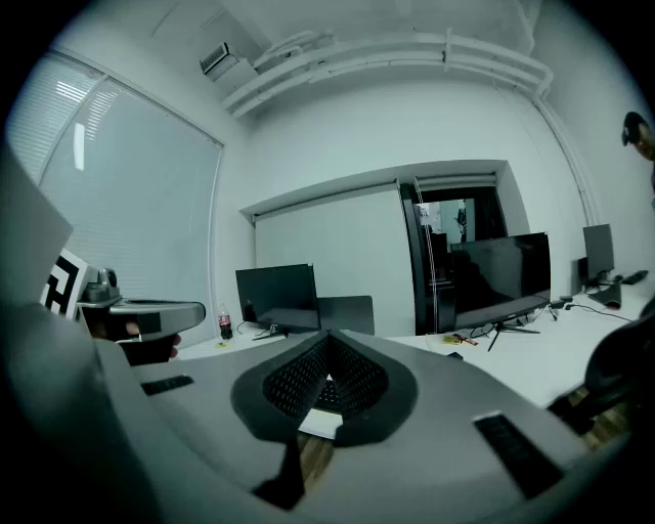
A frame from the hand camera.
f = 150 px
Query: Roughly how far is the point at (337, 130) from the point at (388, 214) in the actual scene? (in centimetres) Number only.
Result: 81.7
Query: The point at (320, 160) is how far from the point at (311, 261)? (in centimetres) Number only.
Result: 78.9
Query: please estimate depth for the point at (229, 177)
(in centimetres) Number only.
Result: 124.1
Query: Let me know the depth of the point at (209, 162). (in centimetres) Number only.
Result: 106.0
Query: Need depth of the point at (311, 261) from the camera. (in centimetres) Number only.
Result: 119.4
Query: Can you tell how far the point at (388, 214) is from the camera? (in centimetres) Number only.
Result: 103.6
